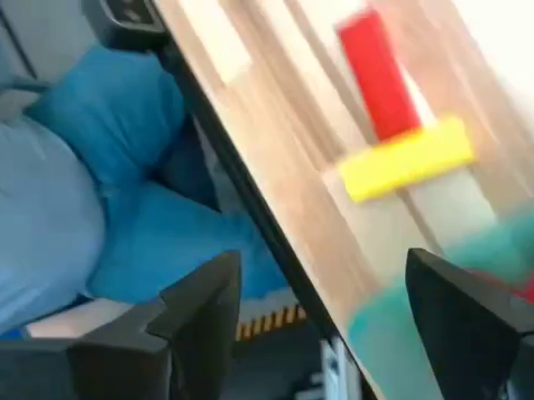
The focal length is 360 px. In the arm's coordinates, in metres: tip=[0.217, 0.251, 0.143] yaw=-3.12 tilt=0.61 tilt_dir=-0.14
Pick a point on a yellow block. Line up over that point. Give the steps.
Yellow block: pixel (421, 155)
Where the gripper would land: (437, 182)
Gap right in the image ≈ -0.007 m
Gap up in the image ≈ 0.018 m
Image right, in the arm's axes = (cos(yaw), sin(yaw)) = (cos(-3.12), sin(-3.12)) = (-1.000, -0.022)
Image up, in the arm's axes = (-sin(yaw), cos(yaw)) = (0.022, -1.000)
Move = gap right × image right + gap up × image up = -0.007 × (-1.000, -0.022) + 0.018 × (0.022, -1.000) = (0.007, -0.018) m
Target = tip + move = (0.217, 0.251) + (0.007, -0.018) = (0.224, 0.233) m
Distance to move = √(0.007² + (-0.018)²) = 0.019 m
Lined up before the move (within 0.02 m)? 0.019 < 0.02, so yes
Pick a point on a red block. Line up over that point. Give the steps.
Red block: pixel (364, 37)
Where the gripper would land: (437, 182)
Gap right in the image ≈ -0.045 m
Gap up in the image ≈ 0.084 m
Image right, in the arm's axes = (cos(yaw), sin(yaw)) = (cos(-3.12), sin(-3.12)) = (-1.000, -0.022)
Image up, in the arm's axes = (-sin(yaw), cos(yaw)) = (0.022, -1.000)
Move = gap right × image right + gap up × image up = -0.045 × (-1.000, -0.022) + 0.084 × (0.022, -1.000) = (0.047, -0.083) m
Target = tip + move = (0.217, 0.251) + (0.047, -0.083) = (0.264, 0.168) m
Distance to move = √(0.047² + (-0.083)²) = 0.095 m
Lined up before the move (within 0.02 m)? 0.095 ≥ 0.02, so no
